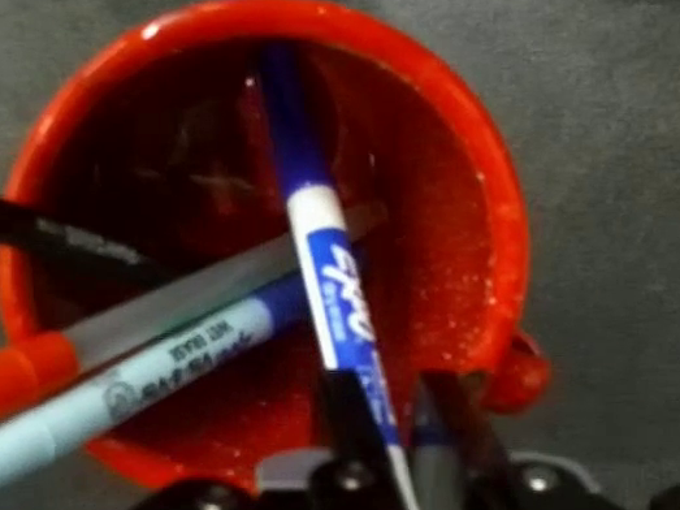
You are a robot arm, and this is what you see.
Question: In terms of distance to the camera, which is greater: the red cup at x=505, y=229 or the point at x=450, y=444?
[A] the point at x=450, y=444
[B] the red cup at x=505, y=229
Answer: B

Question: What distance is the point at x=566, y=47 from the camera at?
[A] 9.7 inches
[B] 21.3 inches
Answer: A

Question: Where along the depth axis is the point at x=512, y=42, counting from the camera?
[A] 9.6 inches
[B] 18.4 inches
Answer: A

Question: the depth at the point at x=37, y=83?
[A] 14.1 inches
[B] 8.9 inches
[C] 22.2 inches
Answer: B

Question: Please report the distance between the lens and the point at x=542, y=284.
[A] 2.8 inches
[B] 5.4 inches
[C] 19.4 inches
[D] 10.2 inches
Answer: D

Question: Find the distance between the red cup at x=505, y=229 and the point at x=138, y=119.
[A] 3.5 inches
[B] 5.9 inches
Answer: A

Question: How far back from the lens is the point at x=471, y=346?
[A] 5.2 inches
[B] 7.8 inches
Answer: B

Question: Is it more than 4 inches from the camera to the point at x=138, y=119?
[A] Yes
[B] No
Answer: A

